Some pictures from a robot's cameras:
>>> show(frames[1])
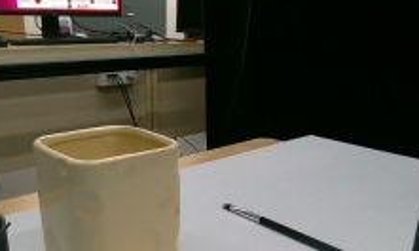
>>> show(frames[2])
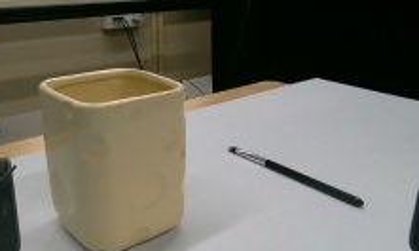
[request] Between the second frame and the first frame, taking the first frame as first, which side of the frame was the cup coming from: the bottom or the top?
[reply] The bottom
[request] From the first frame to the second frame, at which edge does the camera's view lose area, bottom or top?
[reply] Top
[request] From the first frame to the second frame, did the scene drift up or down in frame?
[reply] Up
